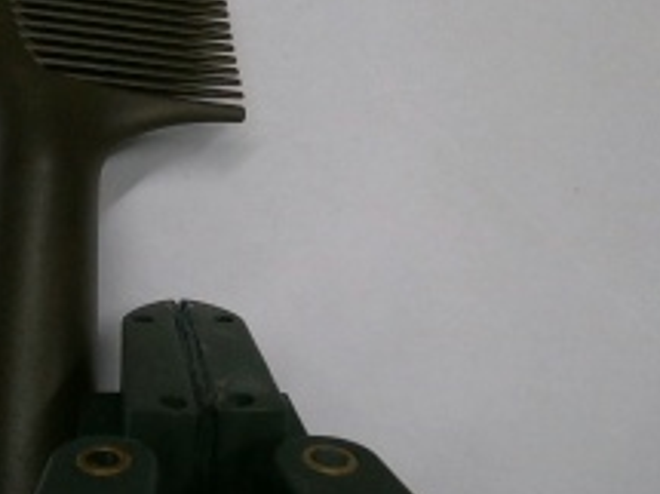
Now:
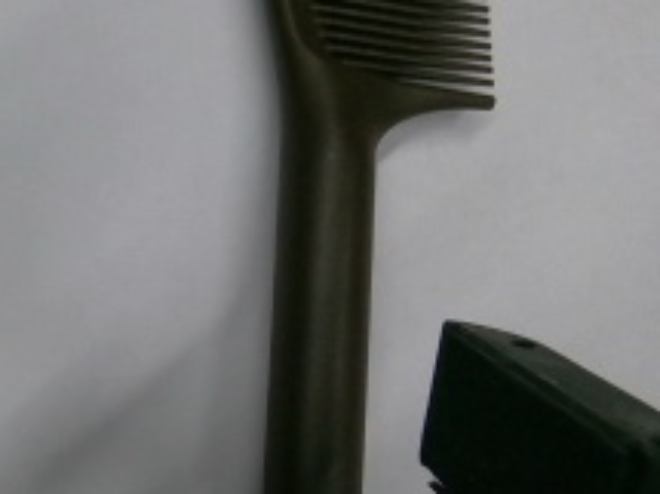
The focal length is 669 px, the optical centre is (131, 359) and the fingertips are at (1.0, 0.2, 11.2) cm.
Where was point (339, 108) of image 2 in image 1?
[50, 120]
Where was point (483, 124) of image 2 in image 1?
[239, 150]
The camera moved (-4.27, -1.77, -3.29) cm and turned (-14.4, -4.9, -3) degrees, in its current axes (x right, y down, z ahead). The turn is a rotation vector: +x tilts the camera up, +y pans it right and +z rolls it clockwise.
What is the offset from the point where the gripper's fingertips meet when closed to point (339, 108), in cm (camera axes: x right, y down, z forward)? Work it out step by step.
Same point in image 1: (50, 120)
Lens distortion: small
Without the rotation = (50, 120) rotated by (14.4, 4.9, 3) degrees = (120, -94)
Parallax in x = 120 - 339 = -219 px
Pixels from centre = 120 - 131 = -11 px
Depth = (focal length * move right - pixels from centre * move ahead) / parallax = (669 * (-4.27) - (-11) * (-3.29)) / (-219) = (-2856.63 - 36.19) / (-219) = -2892.82 / (-219) = 13.2 cm
Right of the camera = (x - centre x) * depth / focal length = (339 - 131) * 13.2 / 669 = 4.1 cm
Down from the camera = (y - centre y) * depth / focal length = (108 - 359) * 13.2 / 669 = -5.0 cm
From the fingertips = (right, down, depth) - fingertips = (4.1, -5.0, 13.2) - (1.0, 0.2, 11.2) = (3.1, -5.2, 2.0) cm
Is that point where the fingertips would close? no
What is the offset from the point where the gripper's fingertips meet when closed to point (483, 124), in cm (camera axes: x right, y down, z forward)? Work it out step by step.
Same point in image 1: (239, 150)
Lens distortion: small
Without the rotation = (239, 150) rotated by (14.4, 4.9, 3) degrees = (333, -53)
Parallax in y = -53 - 124 = -177 px
Pixels from centre = -53 - 359 = -412 px
Depth = (focal length * move down - pixels from centre * move ahead) / parallax = (669 * (-1.77) - (-412) * (-3.29)) / (-177) = (-1184.13 - 1355.48) / (-177) = -2539.61 / (-177) = 14.3 cm
Right of the camera = (x - centre x) * depth / focal length = (483 - 131) * 14.3 / 669 = 7.5 cm
Down from the camera = (y - centre y) * depth / focal length = (124 - 359) * 14.3 / 669 = -5.0 cm
From the fingertips = (right, down, depth) - fingertips = (7.5, -5.0, 14.3) - (1.0, 0.2, 11.2) = (6.5, -5.2, 3.1) cm
Is that point where the fingertips would close? no
